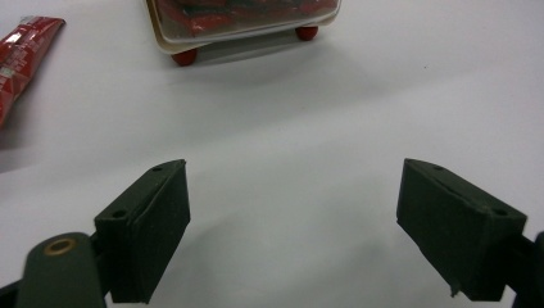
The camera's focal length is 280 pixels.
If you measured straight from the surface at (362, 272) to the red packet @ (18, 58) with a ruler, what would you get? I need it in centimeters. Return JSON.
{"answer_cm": 21.1}
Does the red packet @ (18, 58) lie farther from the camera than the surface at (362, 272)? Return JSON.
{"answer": true}
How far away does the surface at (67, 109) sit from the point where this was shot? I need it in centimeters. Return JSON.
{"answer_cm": 15.3}
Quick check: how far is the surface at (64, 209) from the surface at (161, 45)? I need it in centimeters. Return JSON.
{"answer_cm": 9.9}
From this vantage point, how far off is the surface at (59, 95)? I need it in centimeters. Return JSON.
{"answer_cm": 16.0}
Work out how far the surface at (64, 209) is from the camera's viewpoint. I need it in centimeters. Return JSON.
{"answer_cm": 11.3}
